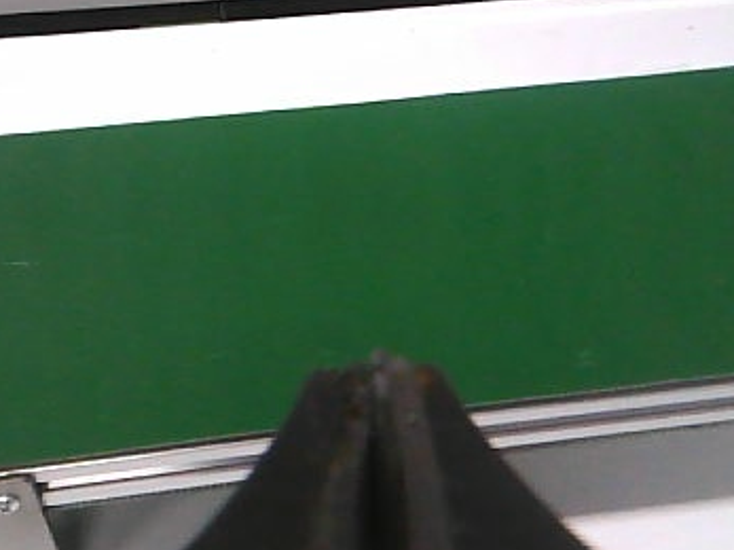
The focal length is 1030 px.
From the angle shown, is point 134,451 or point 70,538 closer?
point 134,451

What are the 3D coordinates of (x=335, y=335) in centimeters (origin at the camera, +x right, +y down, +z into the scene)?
(-1.0, 1.9, 33.3)

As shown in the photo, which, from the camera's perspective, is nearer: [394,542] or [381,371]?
[394,542]

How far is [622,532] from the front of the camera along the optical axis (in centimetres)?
36.4

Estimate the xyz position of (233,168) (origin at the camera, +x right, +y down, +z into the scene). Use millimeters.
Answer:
(-50, -40, 386)

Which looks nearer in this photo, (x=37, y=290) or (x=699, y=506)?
(x=37, y=290)

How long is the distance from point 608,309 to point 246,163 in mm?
143

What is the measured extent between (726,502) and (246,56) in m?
0.324

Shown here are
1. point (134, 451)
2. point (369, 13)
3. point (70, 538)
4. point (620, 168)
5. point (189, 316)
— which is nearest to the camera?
point (134, 451)

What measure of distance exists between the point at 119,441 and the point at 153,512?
0.070 m

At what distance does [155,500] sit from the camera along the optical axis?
1.216 feet

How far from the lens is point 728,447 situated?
0.386 meters

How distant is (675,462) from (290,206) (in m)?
0.167

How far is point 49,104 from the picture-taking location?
0.517 m

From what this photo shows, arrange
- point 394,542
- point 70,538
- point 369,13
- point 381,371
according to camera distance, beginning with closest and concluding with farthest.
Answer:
point 394,542, point 381,371, point 70,538, point 369,13

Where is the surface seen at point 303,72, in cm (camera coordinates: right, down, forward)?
(-3.3, -10.6, 53.6)

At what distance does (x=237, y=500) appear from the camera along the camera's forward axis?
0.289 ft

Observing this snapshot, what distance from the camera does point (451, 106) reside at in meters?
0.410

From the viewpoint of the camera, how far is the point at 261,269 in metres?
0.352

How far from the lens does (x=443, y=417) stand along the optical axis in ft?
0.335

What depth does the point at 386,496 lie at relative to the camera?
0.102m

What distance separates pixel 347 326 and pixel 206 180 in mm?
87

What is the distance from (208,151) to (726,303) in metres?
0.193
